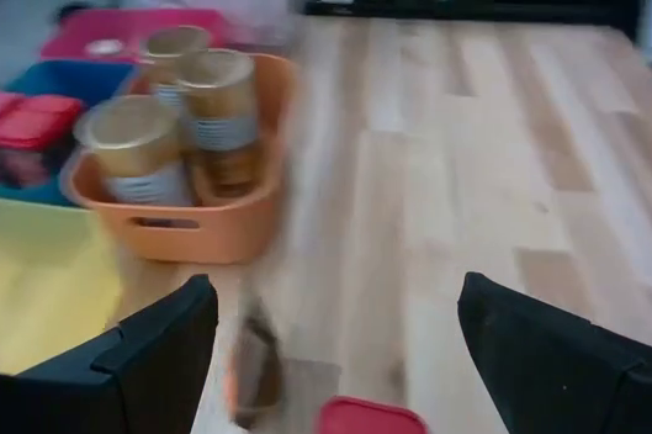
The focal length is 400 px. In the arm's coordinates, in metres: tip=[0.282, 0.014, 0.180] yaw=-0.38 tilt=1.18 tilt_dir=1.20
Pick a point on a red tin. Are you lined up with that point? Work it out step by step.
Red tin: at (371, 423)
Going straight down, the gripper lands at: (330, 422)
Offset right in the image ≈ 0.017 m
Offset up in the image ≈ -0.001 m
Image right, in the arm's axes = (cos(yaw), sin(yaw)) = (cos(-0.38), sin(-0.38)) = (0.929, -0.371)
Image up, in the arm's axes = (-sin(yaw), cos(yaw)) = (0.371, 0.929)
Move = offset right × image right + offset up × image up = 0.017 × (0.929, -0.371) + (-0.001) × (0.371, 0.929) = (0.015, -0.007) m
Goal = tip + move = (0.282, 0.014) + (0.015, -0.007) = (0.297, 0.007) m
Length of the move = √(0.015² + (-0.007)²) = 0.017 m
Lined up (within 0.02 m)? 0.017 < 0.02, so yes
